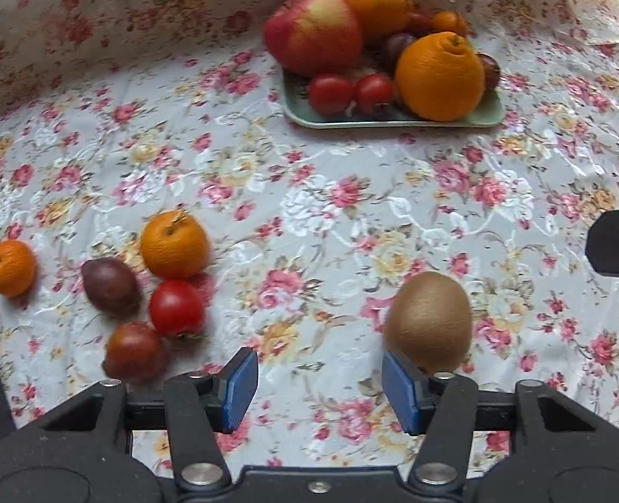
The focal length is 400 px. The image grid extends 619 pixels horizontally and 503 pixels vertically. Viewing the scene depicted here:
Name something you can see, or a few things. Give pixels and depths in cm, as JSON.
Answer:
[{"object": "apple", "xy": [311, 32], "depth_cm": 25.3}, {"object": "dark plum", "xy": [110, 285], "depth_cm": 21.5}, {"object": "brown kiwi", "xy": [429, 321], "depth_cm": 19.6}, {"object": "small mandarin", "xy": [11, 268], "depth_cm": 21.9}, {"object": "red tomato", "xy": [175, 307], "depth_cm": 21.2}, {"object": "darker tomato", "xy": [134, 351], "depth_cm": 19.9}]

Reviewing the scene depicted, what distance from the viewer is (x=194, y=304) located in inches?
8.54

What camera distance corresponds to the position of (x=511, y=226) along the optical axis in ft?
0.860

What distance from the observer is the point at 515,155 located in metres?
0.288

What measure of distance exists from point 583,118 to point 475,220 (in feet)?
0.603

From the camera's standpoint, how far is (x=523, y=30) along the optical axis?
361 mm

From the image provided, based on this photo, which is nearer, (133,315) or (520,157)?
(133,315)

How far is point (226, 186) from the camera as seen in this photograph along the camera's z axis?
0.272m

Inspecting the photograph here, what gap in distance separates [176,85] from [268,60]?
8.5 centimetres

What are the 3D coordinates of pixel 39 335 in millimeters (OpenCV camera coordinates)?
(-189, 57, 226)

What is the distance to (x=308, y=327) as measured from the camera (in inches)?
9.21

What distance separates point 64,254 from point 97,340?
0.239 feet

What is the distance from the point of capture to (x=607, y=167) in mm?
286

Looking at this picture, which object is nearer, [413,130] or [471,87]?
[471,87]

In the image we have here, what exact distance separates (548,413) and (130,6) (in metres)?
0.405

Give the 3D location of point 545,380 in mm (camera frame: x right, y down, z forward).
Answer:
(156, 84, 219)

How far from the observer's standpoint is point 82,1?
0.867ft

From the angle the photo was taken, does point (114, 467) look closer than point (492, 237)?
Yes
